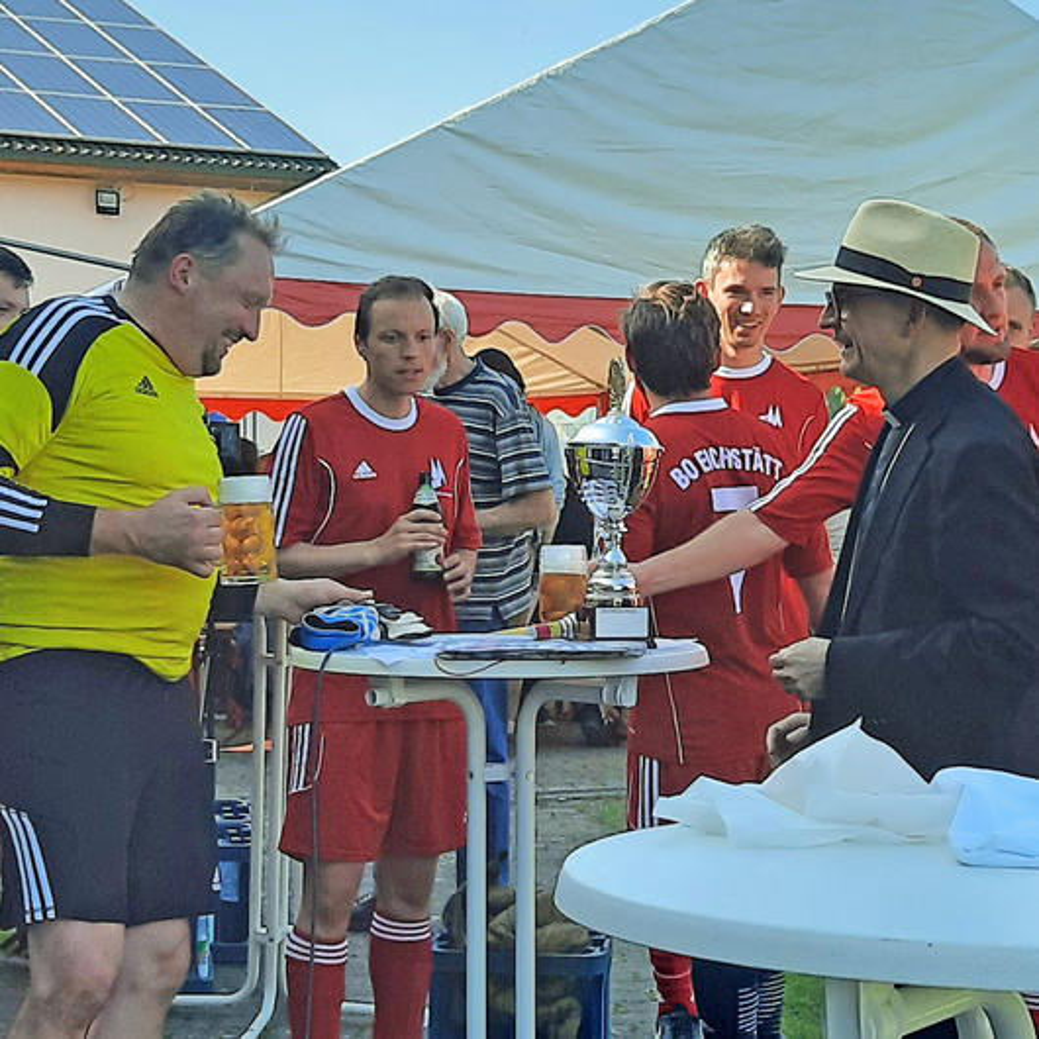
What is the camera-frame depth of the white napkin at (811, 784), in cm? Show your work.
Edges: (656, 805), (958, 790)
Physical size parallel to the image plane ≈ 33.3 cm
Size in the image = sqrt((958 - 656)^2 + (805 - 790)^2) = 302 px
Focal length ≈ 1690 px
Depth = focal length * physical size / size in the image = 1690 * 33.3 / 302 = 186.3 cm
